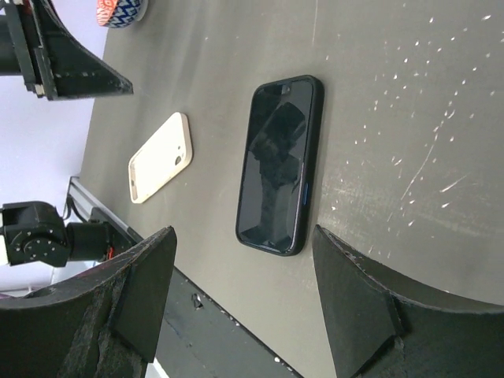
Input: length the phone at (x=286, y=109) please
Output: Approximately 15.0 centimeters.
